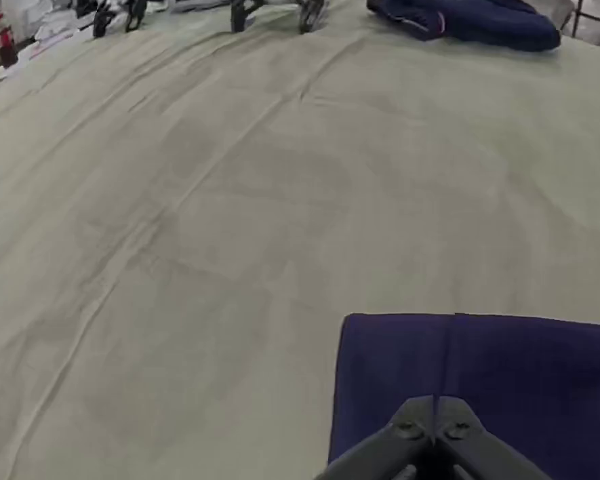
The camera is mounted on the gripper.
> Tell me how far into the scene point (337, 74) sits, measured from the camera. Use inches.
17
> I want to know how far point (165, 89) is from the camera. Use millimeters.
454
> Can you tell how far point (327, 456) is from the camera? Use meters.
0.16
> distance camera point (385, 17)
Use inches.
23
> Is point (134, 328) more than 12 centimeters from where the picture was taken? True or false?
True
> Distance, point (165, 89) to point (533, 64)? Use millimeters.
504
